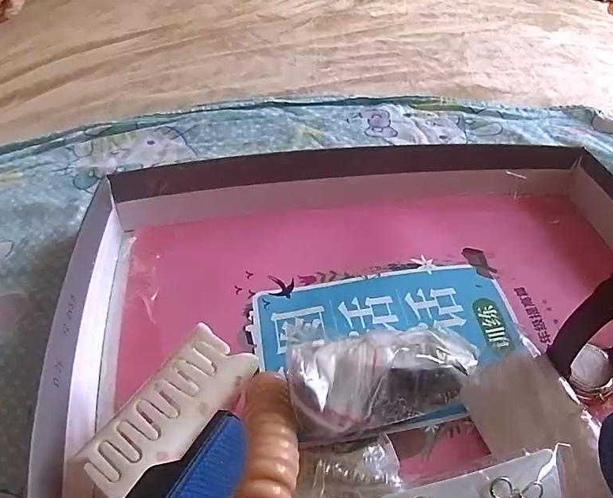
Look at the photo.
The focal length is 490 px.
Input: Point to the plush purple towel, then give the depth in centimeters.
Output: Not in the image
Input: Tell me how far it is between the surface at <439, 242> and the surface at <579, 273>. Measure in centimeters.
Output: 8.3
Input: Locate the beige cover and estimate the distance from the camera (centimeters).
Output: <302, 22>, 56.4 cm
Input: Work out how far the surface at <31, 261> is from the camera's viewpoint. Measure in centimeters.
Output: 25.3
Input: Estimate the distance from the camera to the white comb. Measure in centimeters.
Output: 15.0
Input: Find a silver packet and give the pixel.
Output: <372, 380>
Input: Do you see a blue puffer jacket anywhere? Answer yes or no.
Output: No
Input: Depth ordering question: the surface at <511, 101> in front of the shallow box tray @ <340, 164> relative to the camera? Answer yes or no.
Output: No
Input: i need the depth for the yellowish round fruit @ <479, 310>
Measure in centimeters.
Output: Not in view
